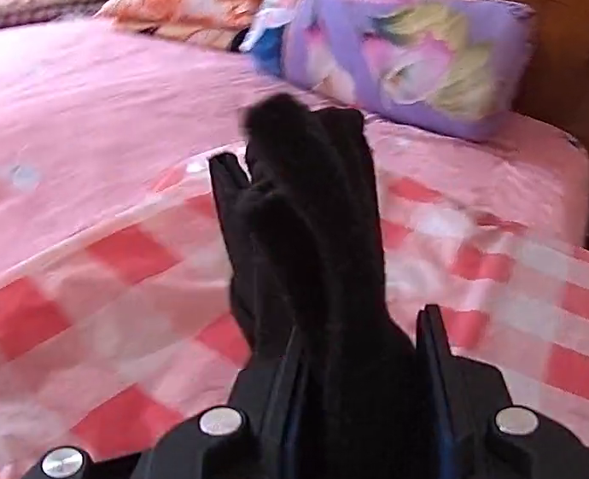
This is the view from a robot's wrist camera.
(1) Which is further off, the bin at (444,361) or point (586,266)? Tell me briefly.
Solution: I don't see any bin in this image.
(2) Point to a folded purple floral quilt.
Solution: (401,50)
